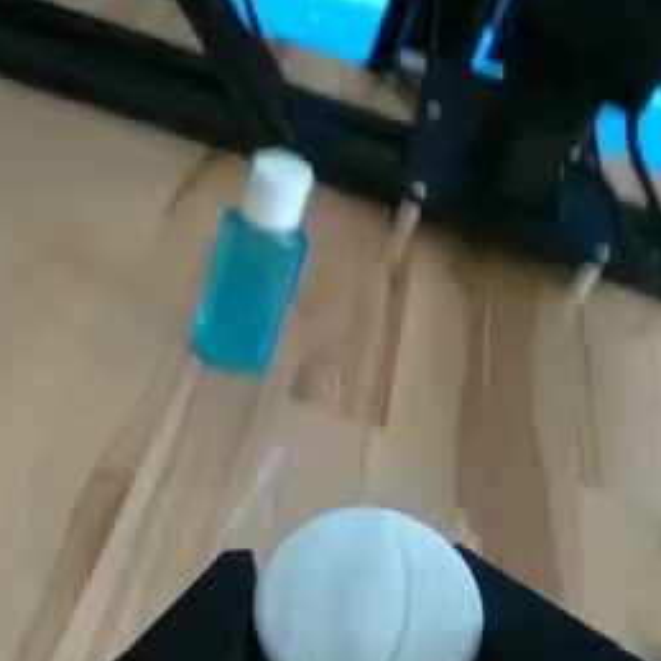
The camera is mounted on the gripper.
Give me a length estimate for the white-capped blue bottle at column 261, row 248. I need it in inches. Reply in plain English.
Lengthwise, the white-capped blue bottle at column 261, row 248 comes in at around 3.5 in.

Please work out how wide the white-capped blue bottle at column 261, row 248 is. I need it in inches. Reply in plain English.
From the image, the width of the white-capped blue bottle at column 261, row 248 is estimated at 1.3 in.

